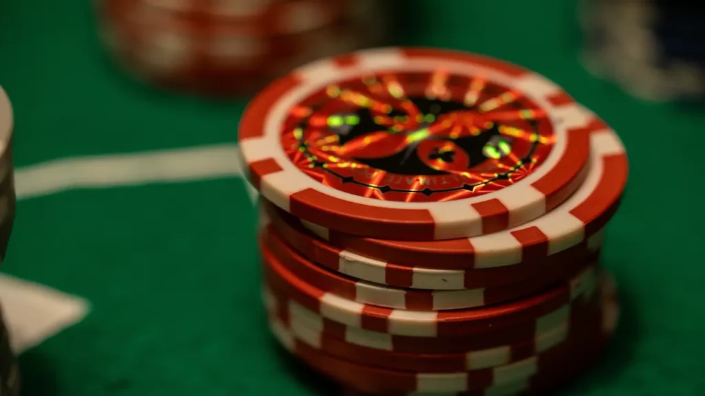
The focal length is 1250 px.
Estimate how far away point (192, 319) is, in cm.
15.8
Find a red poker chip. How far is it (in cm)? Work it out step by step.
Pixel: (414, 144)
Endpoints: (241, 141), (588, 146)
Apparent span = sqrt((588 - 241)**2 + (146 - 141)**2) = 347 px
True span ~ 3.9 cm
Distance = focal length * true span / apparent span = 1250 * 3.9 / 347 = 14.0 cm
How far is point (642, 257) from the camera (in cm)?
16.8
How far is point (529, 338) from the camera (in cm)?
13.5
